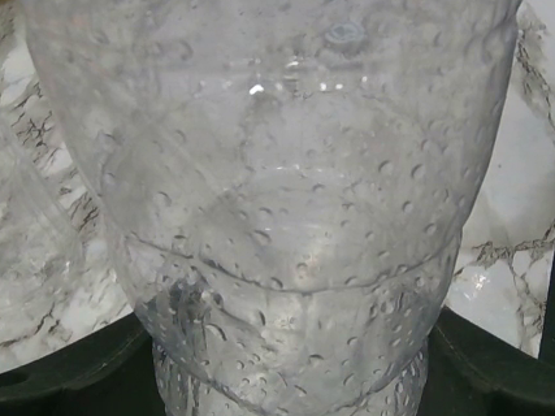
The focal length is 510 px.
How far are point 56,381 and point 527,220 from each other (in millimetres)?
282

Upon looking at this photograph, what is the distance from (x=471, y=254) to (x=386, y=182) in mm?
237

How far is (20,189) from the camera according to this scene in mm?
225

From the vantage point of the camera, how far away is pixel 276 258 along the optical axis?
63 millimetres

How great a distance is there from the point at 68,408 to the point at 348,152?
4.9 centimetres

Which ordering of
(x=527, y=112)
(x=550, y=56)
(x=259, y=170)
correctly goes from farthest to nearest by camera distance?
(x=550, y=56) > (x=527, y=112) > (x=259, y=170)

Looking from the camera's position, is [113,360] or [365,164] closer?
[365,164]

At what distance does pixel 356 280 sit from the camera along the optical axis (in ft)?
0.22

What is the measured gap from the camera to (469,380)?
0.07m

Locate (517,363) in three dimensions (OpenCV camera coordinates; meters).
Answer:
(0.039, 0.025, 0.079)

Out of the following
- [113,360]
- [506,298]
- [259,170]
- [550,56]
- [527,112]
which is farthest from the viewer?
[550,56]

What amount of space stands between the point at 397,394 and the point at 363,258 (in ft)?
0.11

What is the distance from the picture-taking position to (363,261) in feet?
0.21

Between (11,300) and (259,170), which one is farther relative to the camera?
(11,300)

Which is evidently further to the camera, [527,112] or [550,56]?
[550,56]

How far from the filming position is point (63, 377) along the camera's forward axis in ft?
0.26

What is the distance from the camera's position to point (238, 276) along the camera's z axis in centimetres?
6.5

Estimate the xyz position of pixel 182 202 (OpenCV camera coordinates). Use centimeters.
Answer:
(-1.1, -0.1, 6.2)

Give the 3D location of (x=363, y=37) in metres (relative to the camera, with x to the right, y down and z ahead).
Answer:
(0.010, -0.019, 0.057)

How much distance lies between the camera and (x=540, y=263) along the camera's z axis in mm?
274

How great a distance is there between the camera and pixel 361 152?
0.198 ft

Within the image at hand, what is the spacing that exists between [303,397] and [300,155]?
0.04 m

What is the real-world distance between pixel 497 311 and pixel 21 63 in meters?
0.35
